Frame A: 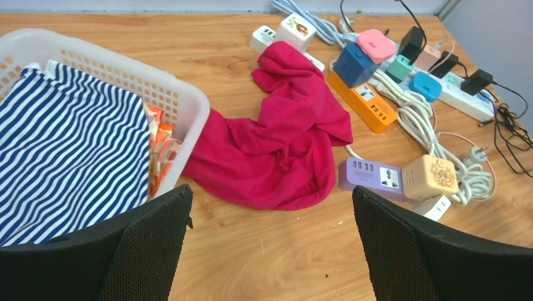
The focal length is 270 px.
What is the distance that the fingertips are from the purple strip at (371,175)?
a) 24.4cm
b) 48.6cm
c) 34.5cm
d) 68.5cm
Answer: c) 34.5cm
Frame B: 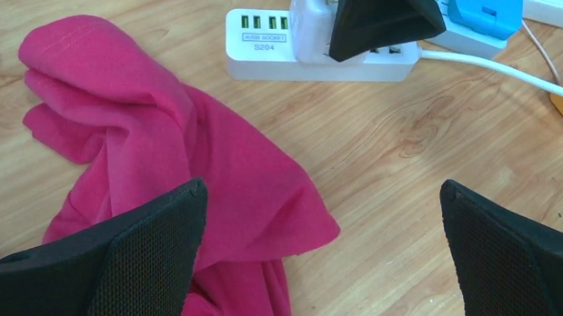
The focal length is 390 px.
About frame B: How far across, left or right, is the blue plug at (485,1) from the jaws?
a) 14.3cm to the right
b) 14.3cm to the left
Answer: a) 14.3cm to the right
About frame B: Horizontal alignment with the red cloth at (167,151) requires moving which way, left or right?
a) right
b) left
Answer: b) left
